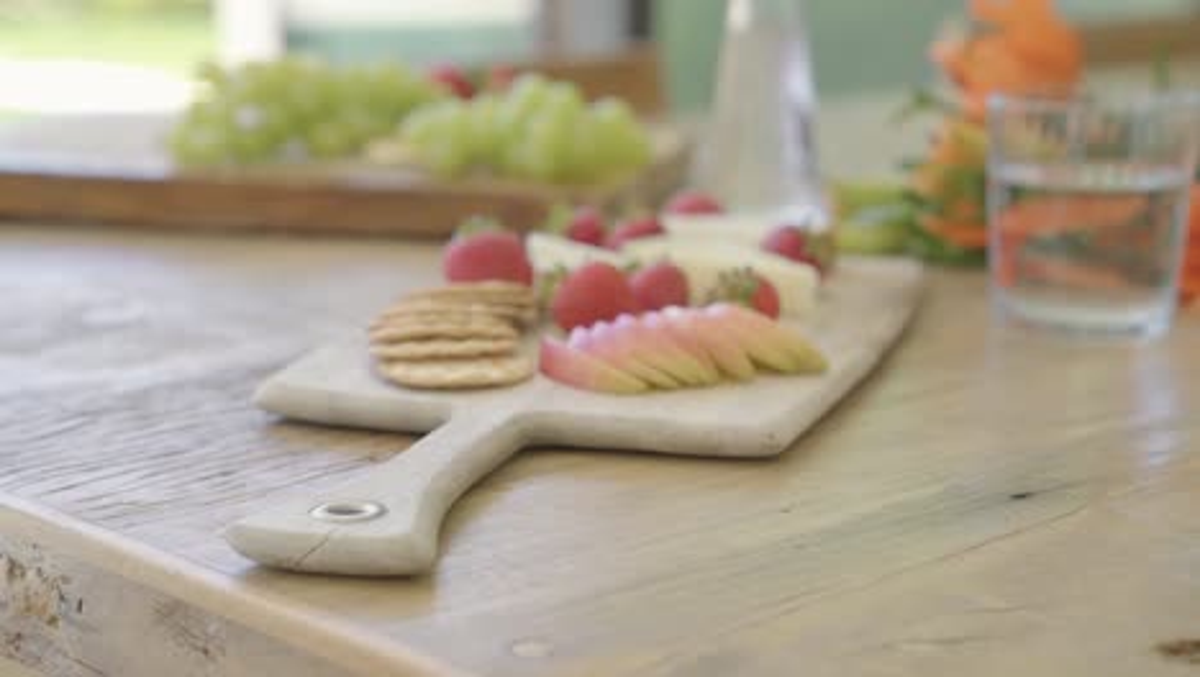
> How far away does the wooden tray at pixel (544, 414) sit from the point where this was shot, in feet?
3.6
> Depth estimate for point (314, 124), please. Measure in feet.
5.8
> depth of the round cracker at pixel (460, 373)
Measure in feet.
3.8
